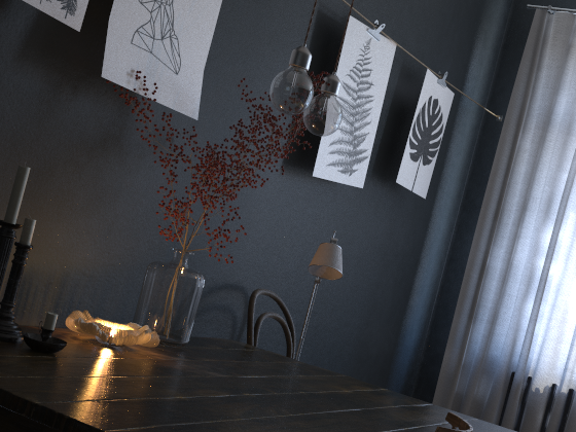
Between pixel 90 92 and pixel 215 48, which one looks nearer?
pixel 90 92

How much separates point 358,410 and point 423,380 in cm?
301

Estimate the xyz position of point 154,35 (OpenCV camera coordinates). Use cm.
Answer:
(-39, -53, 272)

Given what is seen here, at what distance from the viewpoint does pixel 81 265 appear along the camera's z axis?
280cm

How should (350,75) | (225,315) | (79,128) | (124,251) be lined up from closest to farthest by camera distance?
(79,128) → (124,251) → (225,315) → (350,75)

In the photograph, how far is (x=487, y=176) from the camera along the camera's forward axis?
5.34m

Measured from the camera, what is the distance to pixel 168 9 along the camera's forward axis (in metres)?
2.75

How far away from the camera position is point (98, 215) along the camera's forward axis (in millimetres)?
2813

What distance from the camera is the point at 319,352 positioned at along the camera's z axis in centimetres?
424

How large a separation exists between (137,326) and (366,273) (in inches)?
81.0

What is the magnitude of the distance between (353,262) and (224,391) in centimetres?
218

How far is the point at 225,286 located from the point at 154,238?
1.63 ft

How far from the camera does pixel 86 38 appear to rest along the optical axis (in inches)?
104

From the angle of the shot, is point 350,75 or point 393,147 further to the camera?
point 393,147

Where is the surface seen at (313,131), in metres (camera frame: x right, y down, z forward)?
(0.07, -0.24, 2.55)

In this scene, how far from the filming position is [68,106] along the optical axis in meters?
2.62

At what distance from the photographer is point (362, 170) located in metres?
4.02

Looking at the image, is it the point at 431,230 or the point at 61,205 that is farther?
the point at 431,230

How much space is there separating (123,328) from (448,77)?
2863 mm

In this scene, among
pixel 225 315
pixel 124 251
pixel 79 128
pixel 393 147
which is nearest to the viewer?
pixel 79 128

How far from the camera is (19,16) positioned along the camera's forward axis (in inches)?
95.3

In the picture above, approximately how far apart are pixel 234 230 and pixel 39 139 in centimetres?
104

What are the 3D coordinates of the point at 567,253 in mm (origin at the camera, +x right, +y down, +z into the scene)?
(1524, 204, 4885)
